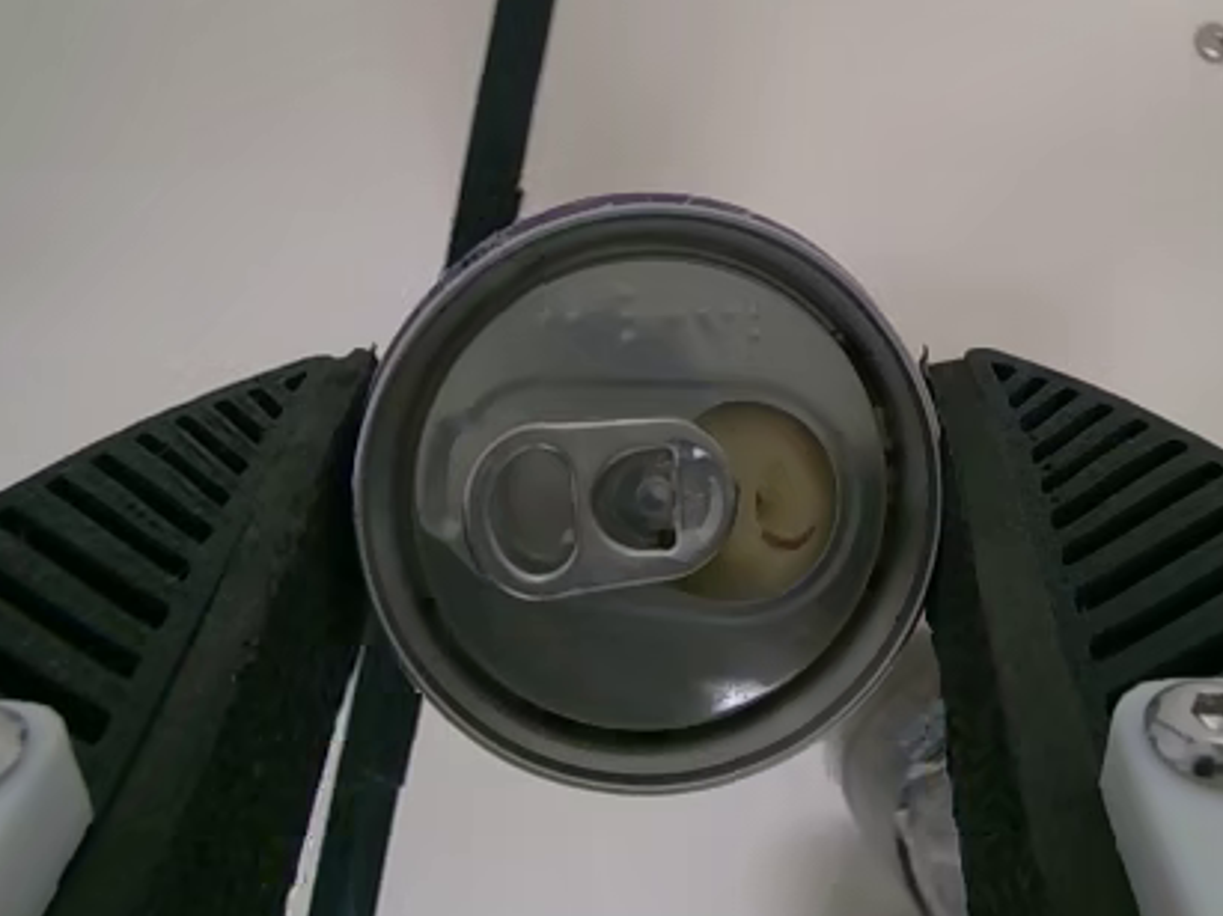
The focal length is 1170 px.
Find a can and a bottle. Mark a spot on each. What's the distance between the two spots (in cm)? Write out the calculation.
Can: pixel (810, 640), depth ≈ 10.7 cm
Bottle: pixel (894, 783), depth ≈ 25.2 cm
Offset in the image plane ≈ 7.7 cm
Depth offset = 25.2 - 10.7 = 14.5 cm
Straight-line distance = sqrt(offset in the image plane^2 + depth offset^2) = sqrt(7.7^2 + 14.5^2) = 16.4 cm
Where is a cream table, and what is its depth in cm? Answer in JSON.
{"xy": [111, 78], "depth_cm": 35.2}
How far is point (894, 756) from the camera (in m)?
0.26
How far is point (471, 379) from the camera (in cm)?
10.9
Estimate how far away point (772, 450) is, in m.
0.11
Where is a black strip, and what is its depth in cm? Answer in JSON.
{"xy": [513, 78], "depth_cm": 36.6}
